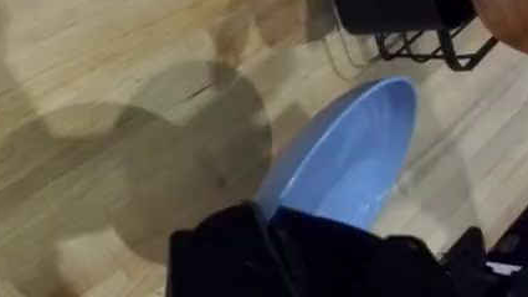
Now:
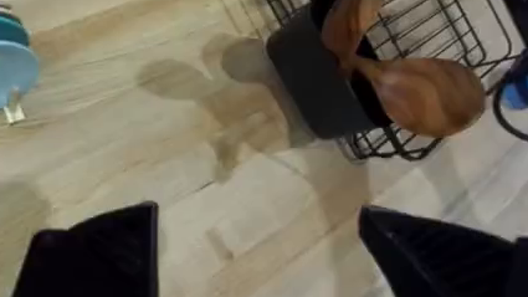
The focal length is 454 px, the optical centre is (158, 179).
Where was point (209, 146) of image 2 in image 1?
[207, 35]
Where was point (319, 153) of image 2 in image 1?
[336, 49]
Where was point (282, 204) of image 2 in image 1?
[289, 116]
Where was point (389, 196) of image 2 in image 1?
hidden
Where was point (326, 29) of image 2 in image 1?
out of view
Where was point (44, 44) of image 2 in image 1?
out of view
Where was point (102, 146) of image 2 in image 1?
[58, 30]
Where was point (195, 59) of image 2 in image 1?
out of view
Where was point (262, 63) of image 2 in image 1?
out of view
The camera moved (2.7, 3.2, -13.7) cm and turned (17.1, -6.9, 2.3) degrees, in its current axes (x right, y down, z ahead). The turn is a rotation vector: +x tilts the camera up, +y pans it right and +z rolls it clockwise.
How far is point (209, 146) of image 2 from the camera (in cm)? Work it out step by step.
In image 1: (207, 35)
Lens distortion: small
With the camera's turn undone = (207, 35) rotated by (-17.1, 6.9, -2.3) degrees = (257, 171)
Parallax in x = 257 − 209 = 48 px
Pixels from centre = 257 − 158 = 99 px
Depth = (focal length × move right − pixels from centre × move ahead) / parallax = (454 × 2.7 − 99 × (-13.7)) / 48 = (1225.8 − (-1356.3)) / 48 = 2582.1 / 48 = 53.8 cm
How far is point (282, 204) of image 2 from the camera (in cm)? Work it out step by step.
In image 1: (289, 116)
Lens distortion: small
With the camera's turn undone = (289, 116) rotated by (-17.1, 6.9, -2.3) degrees = (351, 246)
Parallax in x = 351 − 282 = 69 px
Pixels from centre = 351 − 158 = 193 px
Depth = (focal length × move right − pixels from centre × move ahead) / parallax = (454 × 2.7 − 193 × (-13.7)) / 69 = (1225.8 − (-2644.1)) / 69 = 3869.9 / 69 = 56.1 cm
